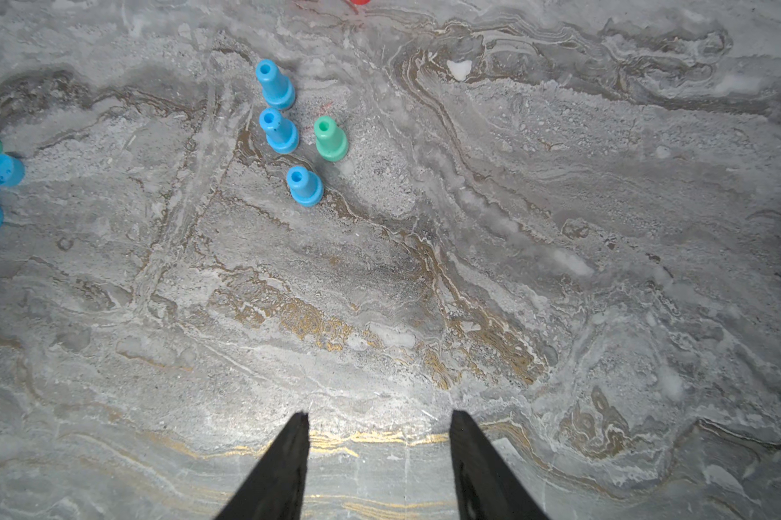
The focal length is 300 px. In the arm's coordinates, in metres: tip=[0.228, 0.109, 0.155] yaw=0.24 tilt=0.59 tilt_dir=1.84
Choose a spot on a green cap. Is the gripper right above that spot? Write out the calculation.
Green cap: at (331, 141)
Spot straight below the gripper: (388, 353)
Offset right in the picture ~ -0.044 m
Offset up in the picture ~ 0.151 m
Picture right, in the arm's axes = (cos(yaw), sin(yaw)) = (cos(0.24), sin(0.24)) = (0.971, 0.238)
Picture up, in the arm's axes = (-sin(yaw), cos(yaw)) = (-0.238, 0.971)
Move = offset right * picture right + offset up * picture up = -0.044 * (0.971, 0.238) + 0.151 * (-0.238, 0.971) = (-0.079, 0.136) m
New position = tip + move = (0.228, 0.109) + (-0.079, 0.136) = (0.149, 0.245) m
Distance to move = sqrt((-0.079)**2 + 0.136**2) = 0.157 m
Lined up (within 0.02 m)? 0.157 >= 0.02, so no
